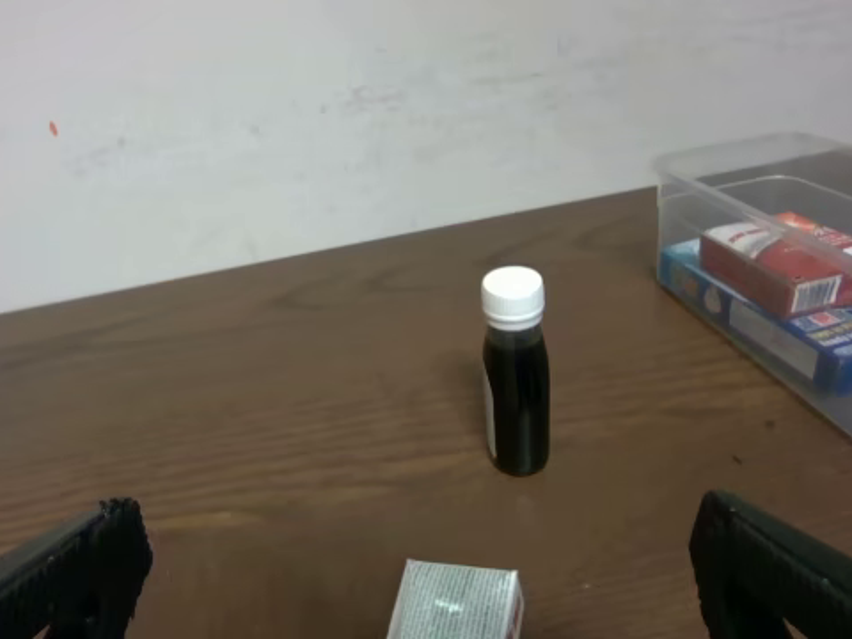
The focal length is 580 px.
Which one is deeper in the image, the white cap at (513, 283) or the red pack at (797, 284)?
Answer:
The red pack is the more distant one.
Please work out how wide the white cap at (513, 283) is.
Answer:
The white cap at (513, 283): about 3.0 cm.
